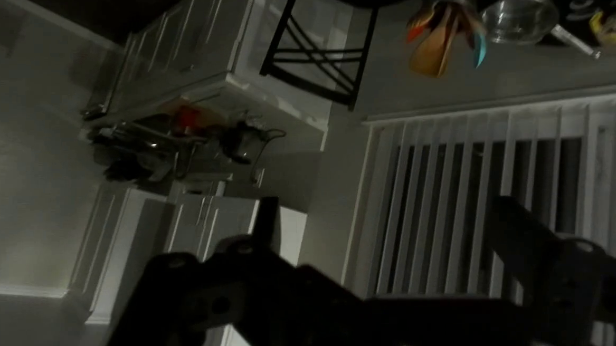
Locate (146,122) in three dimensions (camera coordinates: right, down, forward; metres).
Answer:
(-1.362, -0.426, 3.304)

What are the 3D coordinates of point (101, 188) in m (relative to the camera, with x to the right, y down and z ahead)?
(-2.075, 0.152, 3.943)

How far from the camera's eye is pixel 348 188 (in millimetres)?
2024

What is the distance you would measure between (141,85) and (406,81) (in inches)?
74.20

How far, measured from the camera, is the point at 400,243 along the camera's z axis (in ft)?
5.670

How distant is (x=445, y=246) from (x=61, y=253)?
141.27 inches

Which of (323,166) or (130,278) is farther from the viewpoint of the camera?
(130,278)

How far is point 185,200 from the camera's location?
8.648ft

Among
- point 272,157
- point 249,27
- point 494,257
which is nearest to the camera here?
point 494,257

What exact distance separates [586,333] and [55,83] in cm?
454.8

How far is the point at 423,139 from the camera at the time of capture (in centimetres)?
180.1

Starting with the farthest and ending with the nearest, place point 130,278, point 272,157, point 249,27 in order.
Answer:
point 130,278 > point 272,157 > point 249,27

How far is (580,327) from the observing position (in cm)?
7.6

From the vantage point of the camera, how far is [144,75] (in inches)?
110.17

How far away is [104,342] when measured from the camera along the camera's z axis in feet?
8.679

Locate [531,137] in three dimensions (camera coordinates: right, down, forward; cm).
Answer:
(86.2, -13.6, 148.0)

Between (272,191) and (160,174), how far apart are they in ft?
4.685

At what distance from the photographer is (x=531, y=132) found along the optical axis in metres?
1.483

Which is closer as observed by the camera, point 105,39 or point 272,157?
point 272,157

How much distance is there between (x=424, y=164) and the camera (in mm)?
1769

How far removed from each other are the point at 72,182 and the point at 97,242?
0.698 meters

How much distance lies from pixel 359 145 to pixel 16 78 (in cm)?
335.2

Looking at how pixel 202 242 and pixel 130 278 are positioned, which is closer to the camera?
pixel 202 242
